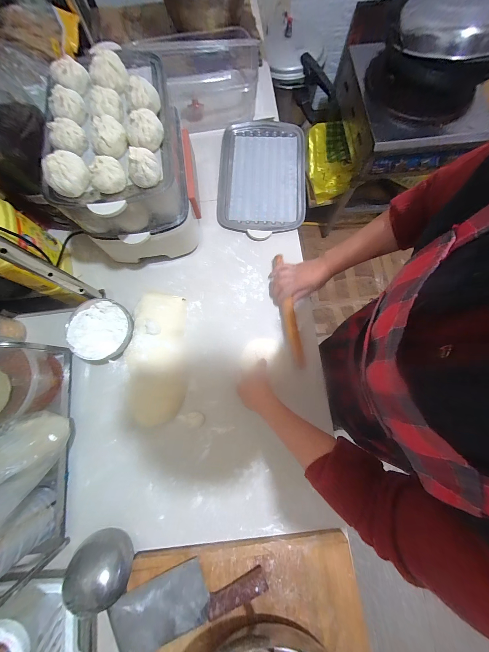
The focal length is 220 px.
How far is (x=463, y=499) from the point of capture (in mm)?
166

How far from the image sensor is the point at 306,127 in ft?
3.727

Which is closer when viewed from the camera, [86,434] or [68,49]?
[86,434]

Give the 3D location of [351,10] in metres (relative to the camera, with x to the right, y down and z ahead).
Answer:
(0.495, -1.456, 1.038)

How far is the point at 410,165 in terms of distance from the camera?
97.5 cm

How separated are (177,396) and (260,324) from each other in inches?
9.85

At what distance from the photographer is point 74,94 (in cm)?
43.0

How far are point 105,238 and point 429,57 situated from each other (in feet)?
3.788

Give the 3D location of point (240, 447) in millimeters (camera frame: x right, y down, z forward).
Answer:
(-9, 264, 490)

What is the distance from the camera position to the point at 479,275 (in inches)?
6.60

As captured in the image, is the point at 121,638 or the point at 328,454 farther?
the point at 121,638

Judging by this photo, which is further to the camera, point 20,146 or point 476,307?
point 20,146

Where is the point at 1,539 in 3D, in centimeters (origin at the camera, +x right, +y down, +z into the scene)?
(-38.1, 33.6, 35.3)

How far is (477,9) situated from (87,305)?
4.546ft

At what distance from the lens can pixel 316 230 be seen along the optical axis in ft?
5.044

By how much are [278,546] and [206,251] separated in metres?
0.671

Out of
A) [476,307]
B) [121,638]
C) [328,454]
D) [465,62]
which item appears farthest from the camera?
[465,62]

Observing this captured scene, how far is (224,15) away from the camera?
2.302 ft

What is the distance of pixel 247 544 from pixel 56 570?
0.381 m

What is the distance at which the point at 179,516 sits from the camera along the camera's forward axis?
45.7 centimetres

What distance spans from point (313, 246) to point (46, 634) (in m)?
1.726

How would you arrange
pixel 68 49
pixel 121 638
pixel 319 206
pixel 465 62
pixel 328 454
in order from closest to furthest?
pixel 328 454 → pixel 121 638 → pixel 68 49 → pixel 465 62 → pixel 319 206

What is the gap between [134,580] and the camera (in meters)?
0.427
